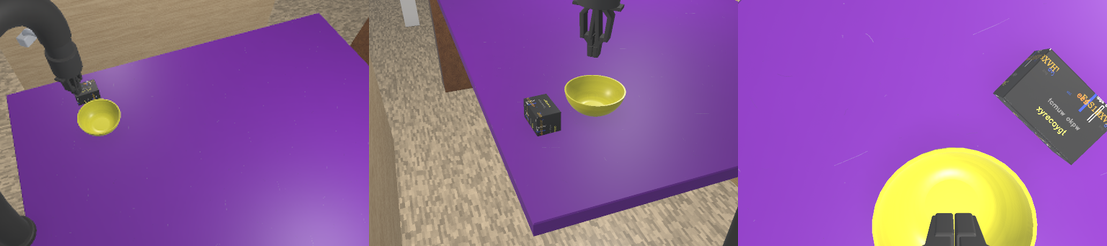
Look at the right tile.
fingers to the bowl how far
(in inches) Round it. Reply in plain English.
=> The bowl is 6in away.
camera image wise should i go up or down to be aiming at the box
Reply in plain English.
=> Nudge it up.
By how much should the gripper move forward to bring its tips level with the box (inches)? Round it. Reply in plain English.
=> 4in along the approach axis.
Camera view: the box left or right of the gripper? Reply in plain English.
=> That's right.
